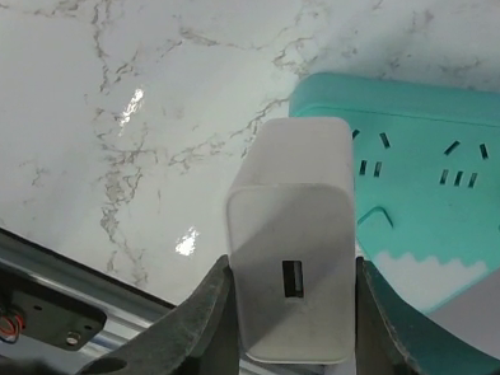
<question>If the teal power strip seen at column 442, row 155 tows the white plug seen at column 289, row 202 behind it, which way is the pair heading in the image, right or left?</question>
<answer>Right</answer>
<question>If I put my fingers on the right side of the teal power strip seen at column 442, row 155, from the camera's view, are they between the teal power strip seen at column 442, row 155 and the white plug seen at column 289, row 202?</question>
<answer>No</answer>
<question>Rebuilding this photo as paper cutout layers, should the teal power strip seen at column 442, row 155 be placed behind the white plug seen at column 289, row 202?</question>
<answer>Yes</answer>
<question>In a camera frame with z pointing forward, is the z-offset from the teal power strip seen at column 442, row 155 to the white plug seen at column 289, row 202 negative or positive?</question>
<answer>Negative</answer>
